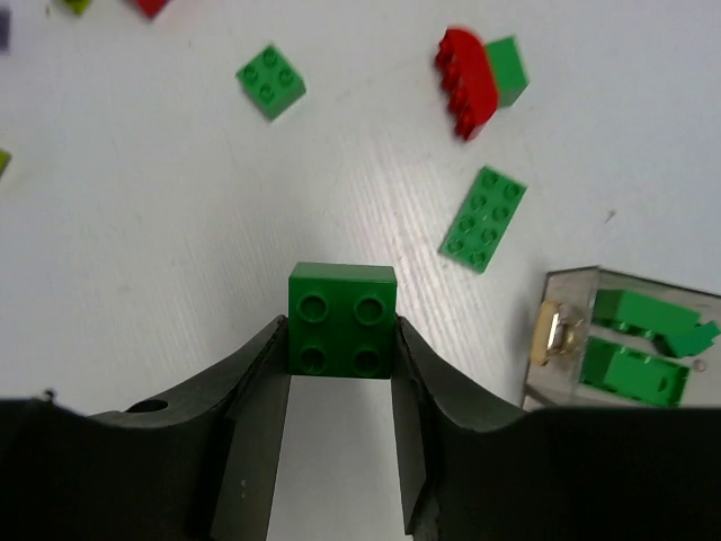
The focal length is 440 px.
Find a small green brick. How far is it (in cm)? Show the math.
Position in the image: (270, 81)
Opposite edges: (252, 60), (290, 105)
Span in pixels = sqrt((290 - 252)^2 + (105 - 60)^2) = 59 px
Physical span ≈ 3.6 cm
Depth = focal length * physical span / span in pixels = 440 * 3.6 / 59 = 26.8 cm
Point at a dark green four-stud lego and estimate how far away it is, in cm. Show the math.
Position in the image: (341, 319)
Opposite edges: (340, 377), (343, 264)
Span in pixels = sqrt((343 - 340)^2 + (377 - 264)^2) = 113 px
Physical span ≈ 3.4 cm
Depth = focal length * physical span / span in pixels = 440 * 3.4 / 113 = 13.2 cm
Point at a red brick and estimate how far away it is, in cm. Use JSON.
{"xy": [460, 81], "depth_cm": 26.9}
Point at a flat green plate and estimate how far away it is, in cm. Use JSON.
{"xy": [483, 218], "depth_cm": 28.3}
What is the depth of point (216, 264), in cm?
29.6
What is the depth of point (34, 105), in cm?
30.1
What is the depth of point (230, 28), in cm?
30.0
